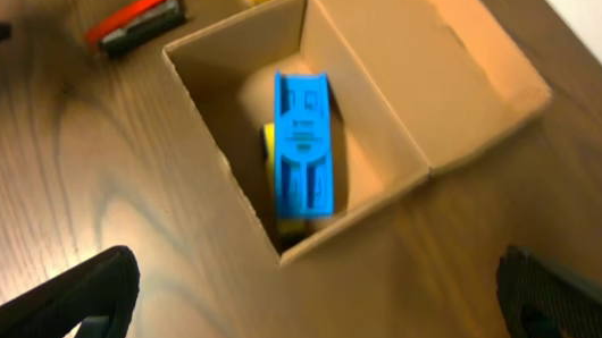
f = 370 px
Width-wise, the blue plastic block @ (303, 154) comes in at 5 cm.
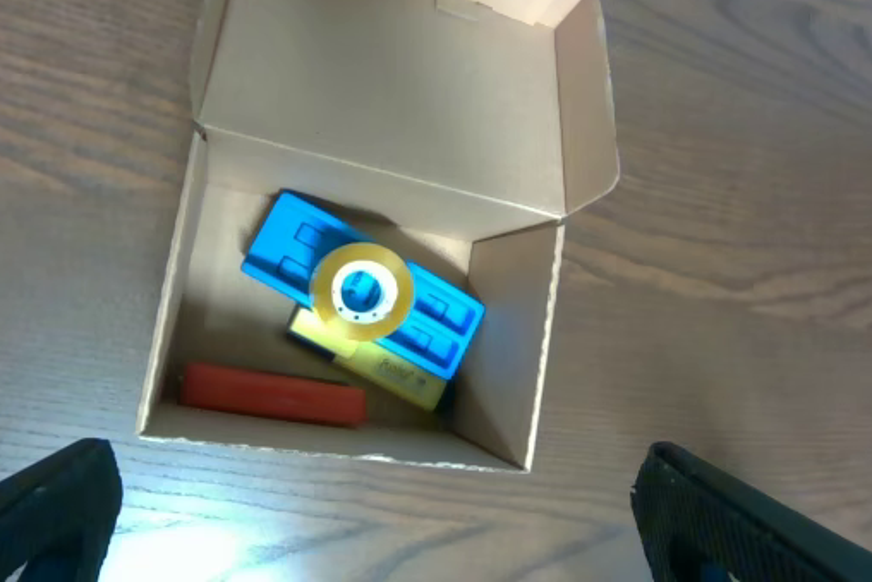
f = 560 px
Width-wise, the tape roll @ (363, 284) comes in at 6 cm.
